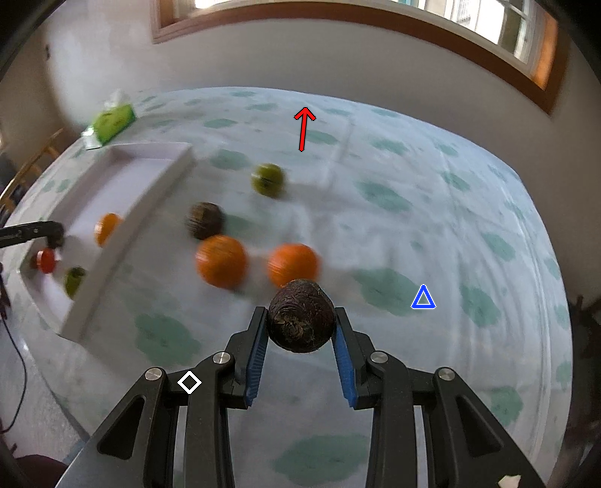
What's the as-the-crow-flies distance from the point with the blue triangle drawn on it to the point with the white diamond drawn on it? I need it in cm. 19.7
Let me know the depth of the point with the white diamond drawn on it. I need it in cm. 6.7
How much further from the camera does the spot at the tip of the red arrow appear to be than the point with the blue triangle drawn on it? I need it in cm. 21.0
